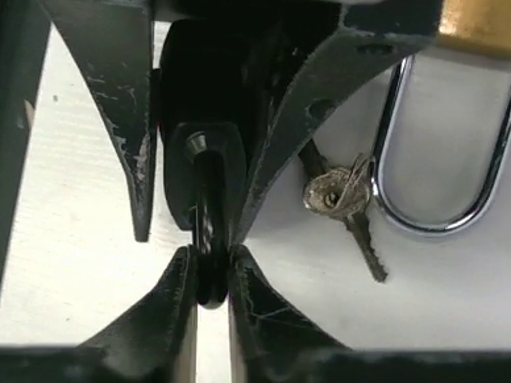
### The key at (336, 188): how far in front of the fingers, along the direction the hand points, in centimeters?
4.5cm

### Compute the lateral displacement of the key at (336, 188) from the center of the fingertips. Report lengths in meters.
right 0.046m

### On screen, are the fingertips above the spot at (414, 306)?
yes

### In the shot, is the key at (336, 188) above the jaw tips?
yes

